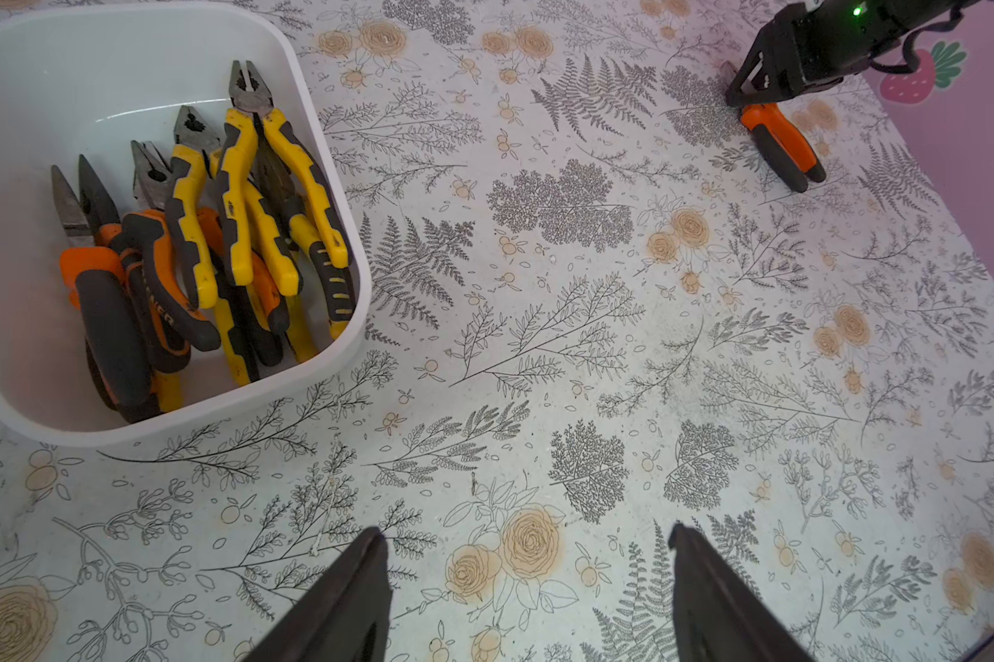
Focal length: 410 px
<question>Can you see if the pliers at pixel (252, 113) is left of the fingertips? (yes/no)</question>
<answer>yes</answer>
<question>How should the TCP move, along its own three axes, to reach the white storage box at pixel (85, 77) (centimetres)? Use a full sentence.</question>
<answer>It's 27.7 centimeters left, 9.4 centimeters up and 22.0 centimeters forward in the gripper's frame.</answer>
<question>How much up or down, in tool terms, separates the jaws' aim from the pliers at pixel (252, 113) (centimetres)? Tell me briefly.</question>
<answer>7.4 centimeters up in the tool frame.</answer>
